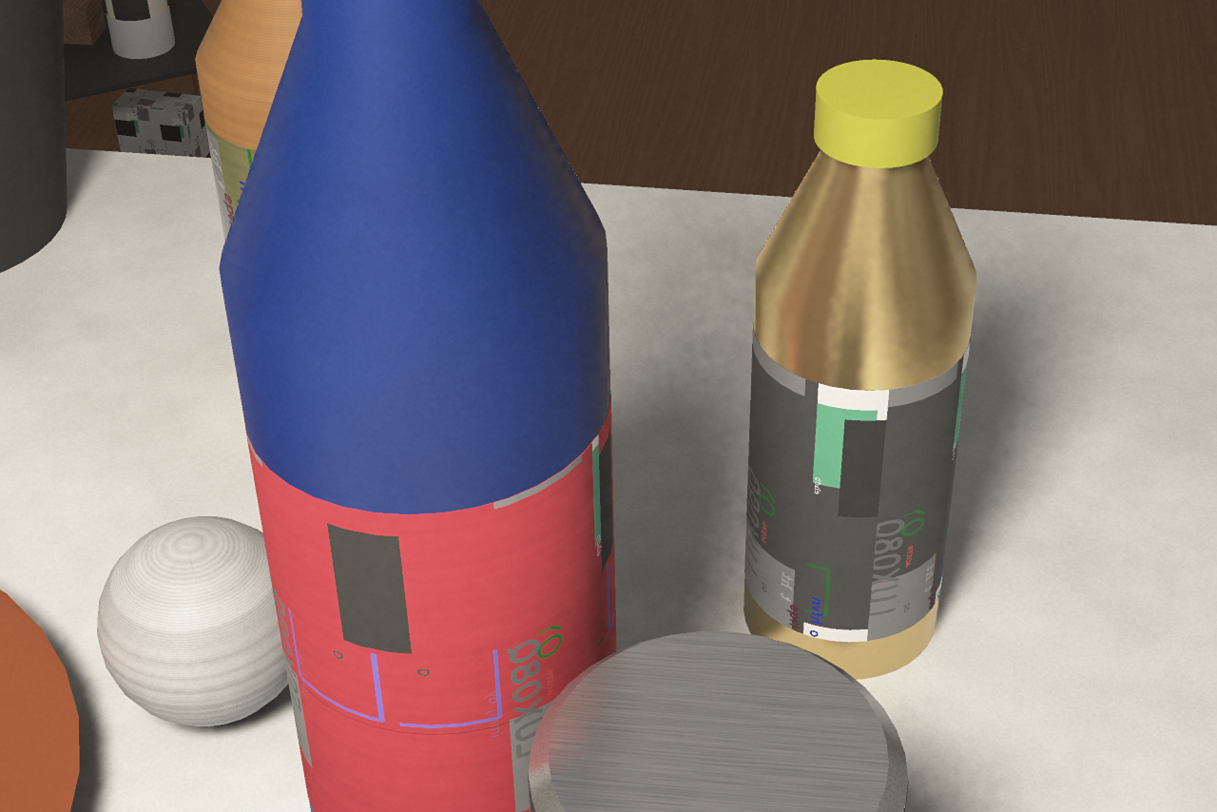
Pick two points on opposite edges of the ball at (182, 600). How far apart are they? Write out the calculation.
Real span ≈ 5.5 cm
Edge pixels: (169, 522), (204, 725)
Span in the image = √((204 − 169)² + (725 − 522)²) = 206 px
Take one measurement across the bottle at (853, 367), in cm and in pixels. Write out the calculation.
Real span ≈ 5.5 cm
Edge pixels: (752, 356), (965, 380)
Span in the image = √((965 − 752)² + (380 − 356)²) = 214 px
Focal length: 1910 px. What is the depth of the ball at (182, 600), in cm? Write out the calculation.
Distance from the camera = focal length × real span / span in the image = 1910 × 5.5 / 206 = 51.0 cm
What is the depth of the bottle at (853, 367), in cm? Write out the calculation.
Distance from the camera = focal length × real span / span in the image = 1910 × 5.5 / 214 = 49.1 cm
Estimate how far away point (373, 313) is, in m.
0.34
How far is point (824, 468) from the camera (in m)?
0.49
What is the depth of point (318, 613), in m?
0.39
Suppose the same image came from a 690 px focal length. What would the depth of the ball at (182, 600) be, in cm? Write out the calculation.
Distance from the camera = focal length × real span / span in the image = 690 × 5.5 / 206 = 18.4 cm
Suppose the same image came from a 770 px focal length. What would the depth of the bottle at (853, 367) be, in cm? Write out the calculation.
Distance from the camera = focal length × real span / span in the image = 770 × 5.5 / 214 = 19.8 cm
